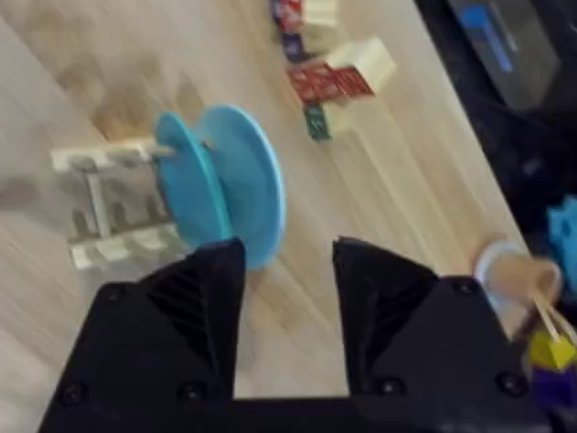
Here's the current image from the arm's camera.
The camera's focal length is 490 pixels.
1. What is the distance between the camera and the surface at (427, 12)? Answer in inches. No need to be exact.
69 in
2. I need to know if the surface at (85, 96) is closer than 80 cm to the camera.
Yes
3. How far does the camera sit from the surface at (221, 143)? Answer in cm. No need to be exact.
33 cm
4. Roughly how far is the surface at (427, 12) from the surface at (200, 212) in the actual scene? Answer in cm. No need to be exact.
171 cm
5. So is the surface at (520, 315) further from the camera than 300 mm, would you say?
Yes
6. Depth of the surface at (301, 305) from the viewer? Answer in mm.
455 mm
